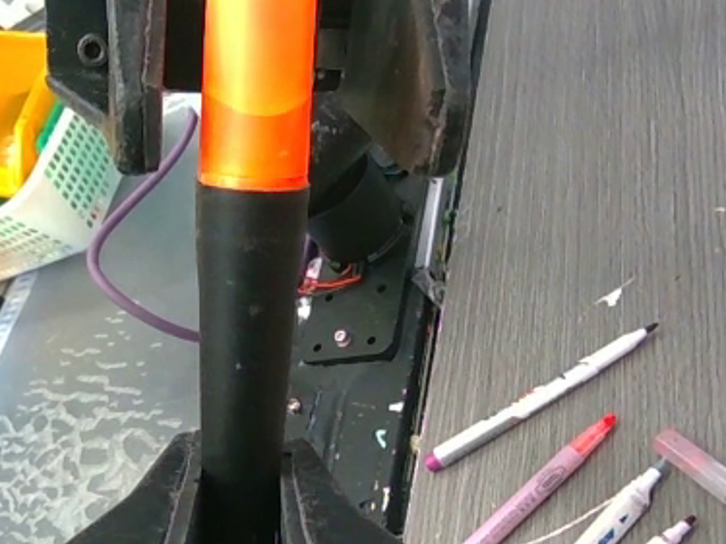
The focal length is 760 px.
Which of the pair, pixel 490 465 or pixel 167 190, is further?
pixel 167 190

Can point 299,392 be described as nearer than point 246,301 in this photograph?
No

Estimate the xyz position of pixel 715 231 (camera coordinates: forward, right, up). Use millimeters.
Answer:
(423, 179, 19)

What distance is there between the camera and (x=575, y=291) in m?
0.442

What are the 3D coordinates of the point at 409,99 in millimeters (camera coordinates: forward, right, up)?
(123, 7, 26)

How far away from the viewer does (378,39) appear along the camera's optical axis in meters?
0.145

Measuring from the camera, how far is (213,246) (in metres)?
0.107

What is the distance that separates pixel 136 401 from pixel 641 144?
0.388 metres

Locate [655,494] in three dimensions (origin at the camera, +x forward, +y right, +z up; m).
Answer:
(0.352, 0.130, -0.101)

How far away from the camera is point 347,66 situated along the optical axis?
174 millimetres

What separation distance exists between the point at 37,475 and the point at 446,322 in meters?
0.352

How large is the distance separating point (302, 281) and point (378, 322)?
91 millimetres

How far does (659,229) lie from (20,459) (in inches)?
19.84

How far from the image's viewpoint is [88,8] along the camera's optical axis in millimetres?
162

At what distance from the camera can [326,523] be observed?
0.093 meters

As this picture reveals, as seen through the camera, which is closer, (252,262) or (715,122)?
(252,262)

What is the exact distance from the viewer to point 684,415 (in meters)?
0.370

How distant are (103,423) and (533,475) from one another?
0.343m

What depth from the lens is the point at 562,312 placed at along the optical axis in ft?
1.433

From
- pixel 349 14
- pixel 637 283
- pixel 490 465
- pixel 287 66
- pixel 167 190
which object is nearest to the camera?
pixel 287 66

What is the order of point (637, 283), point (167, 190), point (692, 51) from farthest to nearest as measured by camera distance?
point (167, 190)
point (692, 51)
point (637, 283)

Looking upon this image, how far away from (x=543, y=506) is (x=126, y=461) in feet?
1.000

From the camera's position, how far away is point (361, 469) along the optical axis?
1.423 feet
